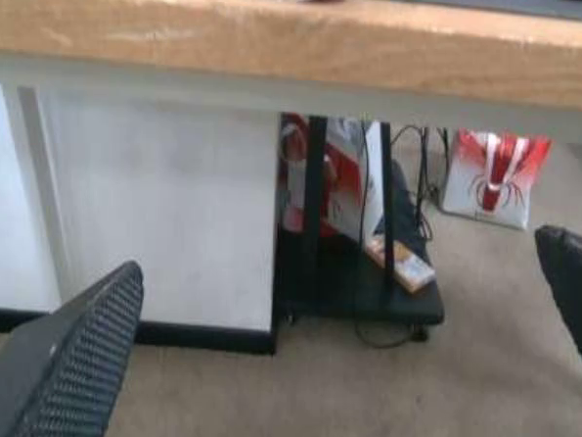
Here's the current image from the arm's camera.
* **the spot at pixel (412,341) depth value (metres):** 1.180
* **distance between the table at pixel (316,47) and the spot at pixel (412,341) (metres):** 1.070
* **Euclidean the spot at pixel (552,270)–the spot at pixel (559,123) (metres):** 0.121
